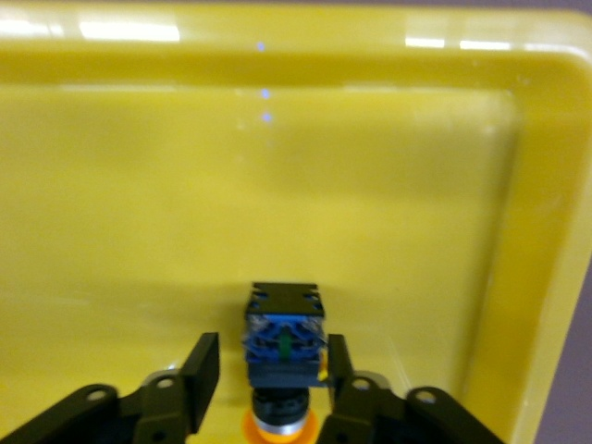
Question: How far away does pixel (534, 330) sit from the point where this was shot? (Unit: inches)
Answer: Around 6.3 inches.

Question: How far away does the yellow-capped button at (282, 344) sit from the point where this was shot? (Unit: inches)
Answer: Around 6.2 inches.

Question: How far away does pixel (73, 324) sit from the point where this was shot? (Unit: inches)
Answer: Around 7.1 inches.

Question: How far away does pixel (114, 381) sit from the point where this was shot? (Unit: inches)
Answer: Around 7.6 inches.

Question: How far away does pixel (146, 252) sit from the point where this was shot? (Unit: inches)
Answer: Around 6.6 inches.

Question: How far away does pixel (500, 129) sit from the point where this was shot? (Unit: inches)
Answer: Around 6.2 inches.

